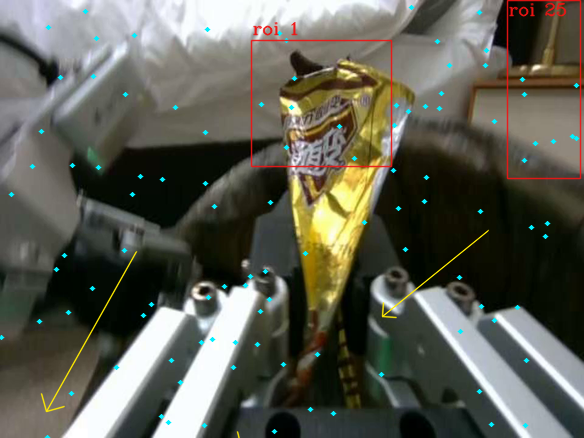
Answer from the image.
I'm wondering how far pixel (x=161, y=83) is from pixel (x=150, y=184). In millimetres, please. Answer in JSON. {"result_mm": 156}
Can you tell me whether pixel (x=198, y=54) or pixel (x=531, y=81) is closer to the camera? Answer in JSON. {"result": "pixel (x=198, y=54)"}
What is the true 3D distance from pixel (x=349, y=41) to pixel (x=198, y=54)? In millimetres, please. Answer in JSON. {"result_mm": 330}
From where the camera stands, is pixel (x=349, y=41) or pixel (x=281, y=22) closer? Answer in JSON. {"result": "pixel (x=281, y=22)"}
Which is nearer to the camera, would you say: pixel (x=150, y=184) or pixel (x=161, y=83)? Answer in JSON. {"result": "pixel (x=161, y=83)"}
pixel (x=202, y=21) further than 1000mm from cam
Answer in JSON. {"result": false}
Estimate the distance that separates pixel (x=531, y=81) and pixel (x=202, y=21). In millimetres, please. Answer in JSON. {"result_mm": 762}
